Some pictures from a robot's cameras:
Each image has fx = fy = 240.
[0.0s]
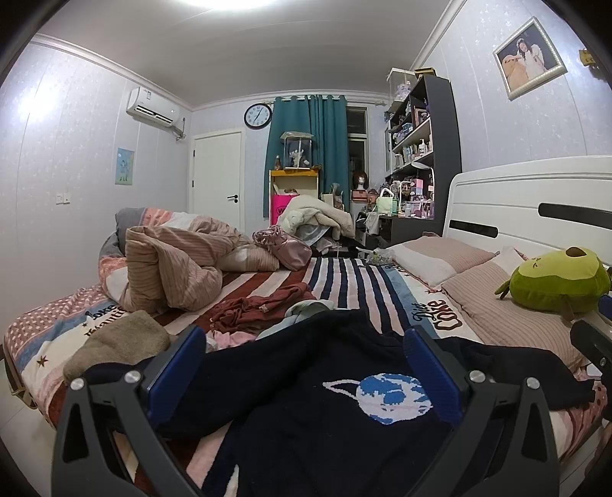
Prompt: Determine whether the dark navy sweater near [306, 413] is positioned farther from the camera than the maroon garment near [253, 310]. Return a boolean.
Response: false

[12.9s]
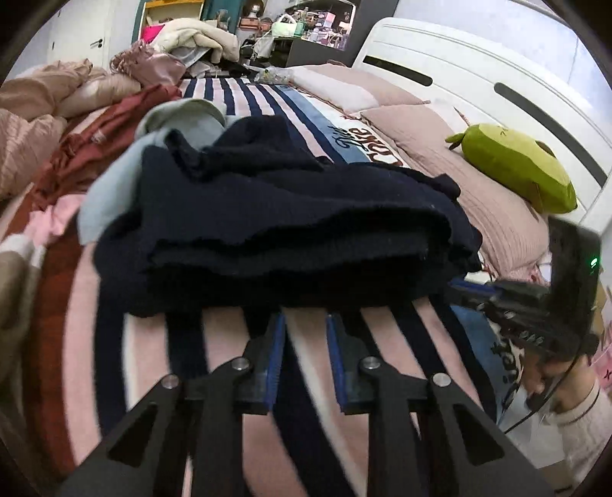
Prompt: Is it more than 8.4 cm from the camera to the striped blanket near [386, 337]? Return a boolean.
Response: true

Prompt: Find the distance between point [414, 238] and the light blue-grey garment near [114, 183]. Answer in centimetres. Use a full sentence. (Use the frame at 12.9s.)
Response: A straight line from point [414, 238] to the light blue-grey garment near [114, 183] would be 25.9 cm long.

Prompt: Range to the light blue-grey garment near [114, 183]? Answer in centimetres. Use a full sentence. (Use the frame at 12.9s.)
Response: From the lens, the light blue-grey garment near [114, 183] is about 15.3 cm away.

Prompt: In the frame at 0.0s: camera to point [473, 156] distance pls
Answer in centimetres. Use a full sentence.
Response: The distance from the camera to point [473, 156] is 122.2 cm.

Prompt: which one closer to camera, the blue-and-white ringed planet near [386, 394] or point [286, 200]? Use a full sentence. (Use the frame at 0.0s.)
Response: Between the blue-and-white ringed planet near [386, 394] and point [286, 200], the one more in the foreground is the blue-and-white ringed planet near [386, 394].

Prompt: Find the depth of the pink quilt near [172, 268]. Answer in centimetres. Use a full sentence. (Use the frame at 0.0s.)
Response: The distance between the lens and the pink quilt near [172, 268] is 58.5 cm.

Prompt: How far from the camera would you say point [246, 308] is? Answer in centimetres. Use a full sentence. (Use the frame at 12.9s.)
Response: The distance between the lens and point [246, 308] is 18.6 cm.

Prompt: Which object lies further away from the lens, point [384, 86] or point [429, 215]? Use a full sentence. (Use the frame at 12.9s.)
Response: Between point [384, 86] and point [429, 215], the more distant from the lens is point [384, 86].

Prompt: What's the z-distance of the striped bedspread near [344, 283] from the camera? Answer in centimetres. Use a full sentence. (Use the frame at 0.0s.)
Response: The striped bedspread near [344, 283] is at a depth of 103.0 cm.

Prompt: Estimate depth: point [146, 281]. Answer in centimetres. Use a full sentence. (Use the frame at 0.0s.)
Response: In camera coordinates, point [146, 281] has a depth of 55.5 cm.

